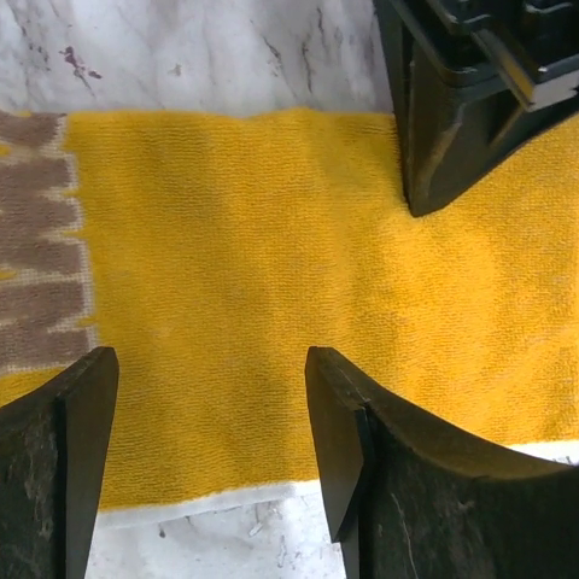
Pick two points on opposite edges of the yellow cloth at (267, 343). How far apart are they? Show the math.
Real size: about 12.8 cm
Edges: (265, 484), (271, 114)
Size in pixels = sqrt((271 - 265)^2 + (484 - 114)^2) = 370 px
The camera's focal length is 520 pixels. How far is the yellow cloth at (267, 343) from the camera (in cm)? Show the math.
Depth = focal length * real size / size in pixels = 520 * 12.8 / 370 = 18.0 cm
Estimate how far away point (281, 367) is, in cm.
18.4
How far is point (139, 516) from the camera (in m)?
0.195
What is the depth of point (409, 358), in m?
0.191
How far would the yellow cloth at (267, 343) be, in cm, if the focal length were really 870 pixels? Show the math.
Depth = focal length * real size / size in pixels = 870 * 12.8 / 370 = 30.1 cm
